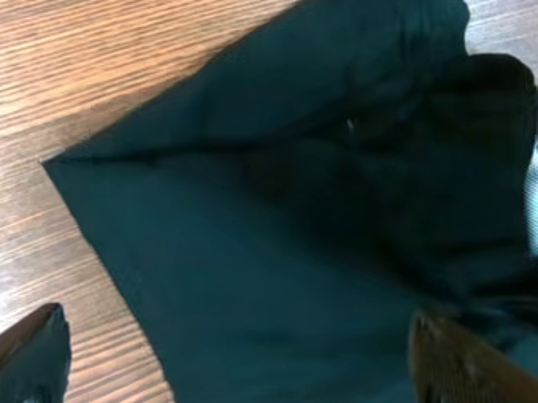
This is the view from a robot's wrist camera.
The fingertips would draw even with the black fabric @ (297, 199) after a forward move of 199 mm.
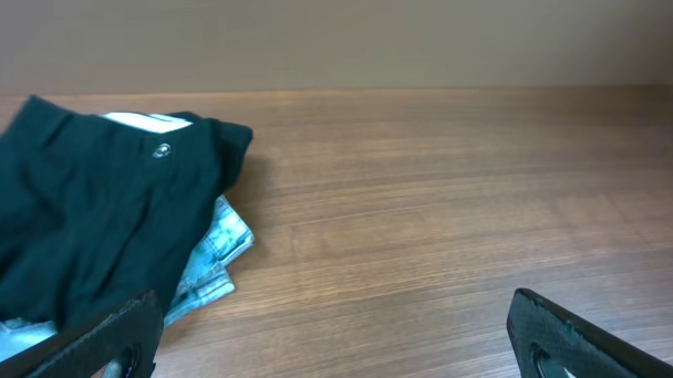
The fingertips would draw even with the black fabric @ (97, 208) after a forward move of 203 mm.
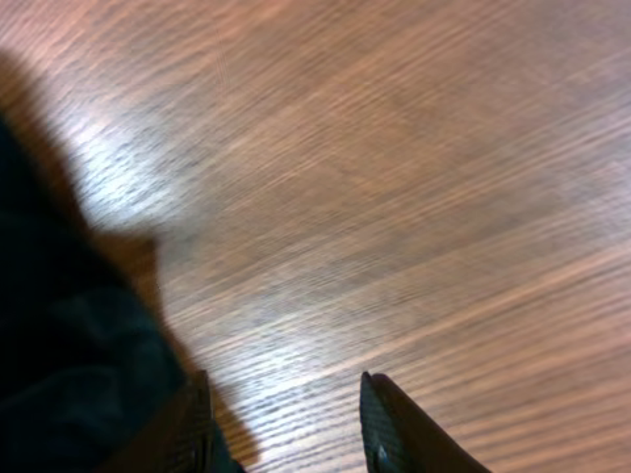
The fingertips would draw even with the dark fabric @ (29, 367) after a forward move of 64 mm.
